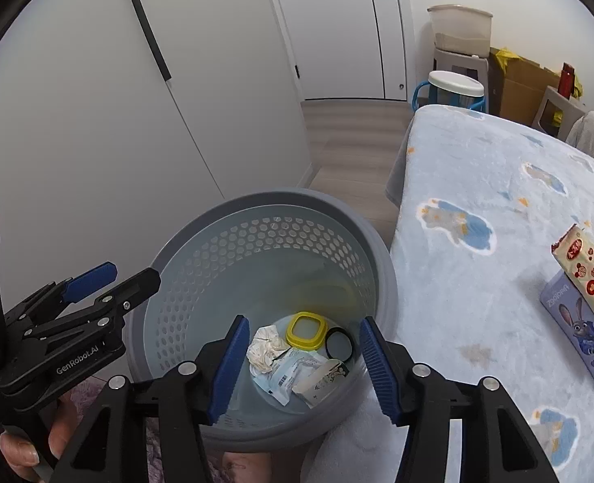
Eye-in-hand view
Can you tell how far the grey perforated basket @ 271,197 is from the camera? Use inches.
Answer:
About 11.1 inches.
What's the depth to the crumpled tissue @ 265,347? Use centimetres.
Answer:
About 38.7 centimetres.
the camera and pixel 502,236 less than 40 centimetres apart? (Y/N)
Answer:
Y.
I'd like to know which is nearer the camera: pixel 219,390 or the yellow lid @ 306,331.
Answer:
Pixel 219,390.
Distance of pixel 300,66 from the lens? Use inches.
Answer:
About 59.6 inches.
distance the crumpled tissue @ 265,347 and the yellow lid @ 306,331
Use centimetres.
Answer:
About 7.8 centimetres.
